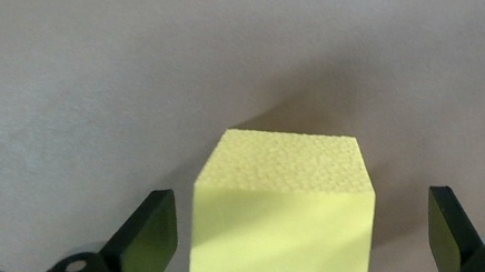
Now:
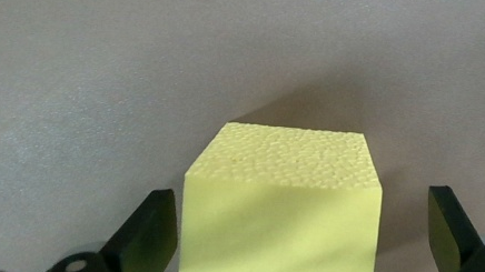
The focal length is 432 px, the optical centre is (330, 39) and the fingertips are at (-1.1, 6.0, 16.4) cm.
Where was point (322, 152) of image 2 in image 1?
[318, 158]
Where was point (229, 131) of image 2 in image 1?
[230, 138]
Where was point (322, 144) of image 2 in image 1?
[317, 150]
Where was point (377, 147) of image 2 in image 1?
[366, 143]
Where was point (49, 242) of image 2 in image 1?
[48, 242]
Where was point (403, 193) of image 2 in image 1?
[391, 187]
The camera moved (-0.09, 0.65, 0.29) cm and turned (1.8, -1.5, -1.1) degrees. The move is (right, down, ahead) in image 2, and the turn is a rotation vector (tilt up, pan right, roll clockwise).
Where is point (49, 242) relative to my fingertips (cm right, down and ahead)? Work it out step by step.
In image 1: (48, 242)
Lens distortion: small
Corrected for the turn = (48, 242) rotated by (-1.8, 1.5, 1.1) degrees = (56, 250)
Parallax in y = 250 − 242 = 8 px, too small to triangulate
Depth ≈ 18.8 cm
Right of the camera ≈ -12.4 cm
Down from the camera ≈ 9.0 cm
From the fingertips = (right, down, depth) − fingertips = (-12.4, 9.0, 18.8) − (-1.1, 6.0, 16.4) = (-11.3, 3.0, 2.4) cm
If I closed now, would that point be between the fingertips? no
